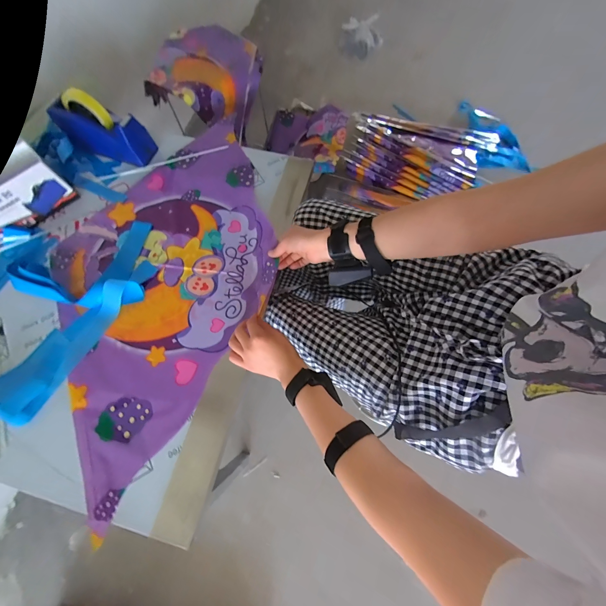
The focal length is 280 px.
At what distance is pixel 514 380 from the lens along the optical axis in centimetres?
22.7

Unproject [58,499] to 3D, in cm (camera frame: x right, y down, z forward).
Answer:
(-39.1, 31.4, 44.0)

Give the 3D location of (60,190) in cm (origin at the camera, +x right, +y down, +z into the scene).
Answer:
(-54.0, -25.1, 61.1)

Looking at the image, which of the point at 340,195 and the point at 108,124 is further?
the point at 340,195

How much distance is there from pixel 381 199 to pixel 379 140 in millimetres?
341

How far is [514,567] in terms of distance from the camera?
0.549 feet

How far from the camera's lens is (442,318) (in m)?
0.398

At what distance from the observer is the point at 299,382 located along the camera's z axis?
41.3 centimetres

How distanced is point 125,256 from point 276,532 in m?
0.897

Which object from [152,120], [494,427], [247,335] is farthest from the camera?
[152,120]

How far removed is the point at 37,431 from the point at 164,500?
276mm

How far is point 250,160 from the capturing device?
27.00 inches

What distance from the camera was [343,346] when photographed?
467 millimetres

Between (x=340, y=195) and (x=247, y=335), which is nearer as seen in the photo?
(x=247, y=335)

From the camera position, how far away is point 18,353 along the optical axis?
52.1 centimetres

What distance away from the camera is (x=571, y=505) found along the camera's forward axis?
142 mm

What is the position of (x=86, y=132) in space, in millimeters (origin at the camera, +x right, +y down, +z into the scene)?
(-501, -393, 635)

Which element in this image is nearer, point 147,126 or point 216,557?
point 216,557

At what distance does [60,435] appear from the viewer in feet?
1.628

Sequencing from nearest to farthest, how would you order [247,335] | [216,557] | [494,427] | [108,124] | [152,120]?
[494,427] < [247,335] < [108,124] < [216,557] < [152,120]

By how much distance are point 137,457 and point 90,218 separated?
20.68 inches

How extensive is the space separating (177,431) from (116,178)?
0.616 m

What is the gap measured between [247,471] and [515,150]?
175.2 centimetres
